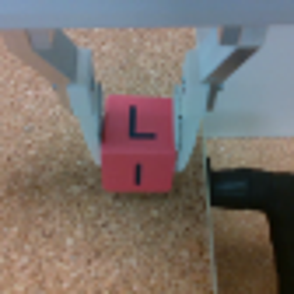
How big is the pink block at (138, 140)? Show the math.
Real span ≈ 4.8 cm
Edge pixels: (138, 99), (138, 190)
Apparent span = 190 - 99 = 91 px
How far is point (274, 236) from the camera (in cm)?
26.2
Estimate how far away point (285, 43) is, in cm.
42.0
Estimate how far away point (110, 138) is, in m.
0.179
